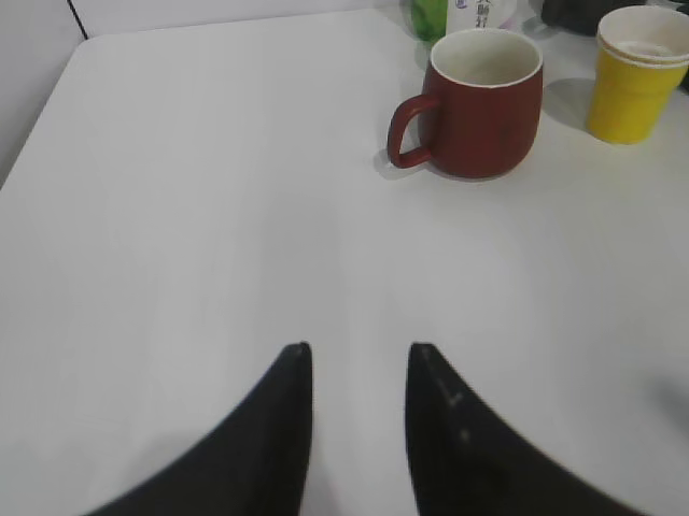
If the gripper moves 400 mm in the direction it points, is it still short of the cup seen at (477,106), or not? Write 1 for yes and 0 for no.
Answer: 0
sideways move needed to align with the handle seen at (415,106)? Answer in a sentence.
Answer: The horizontal offset in the image from the tool tip to the handle seen at (415,106) is 4.3 cm to the right.
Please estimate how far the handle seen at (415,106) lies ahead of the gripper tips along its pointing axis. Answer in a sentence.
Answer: In the pointing direction, the distance still to close between the jaws and the handle seen at (415,106) is 27.0 cm.
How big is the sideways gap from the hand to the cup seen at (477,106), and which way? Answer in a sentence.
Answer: Laterally, the cup seen at (477,106) lies away from the gripper tips by 8.3 cm to the right.
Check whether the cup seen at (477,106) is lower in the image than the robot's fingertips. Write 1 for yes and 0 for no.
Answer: 0.
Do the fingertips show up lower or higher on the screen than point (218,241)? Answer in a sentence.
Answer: The fingertips are lower in the shot.
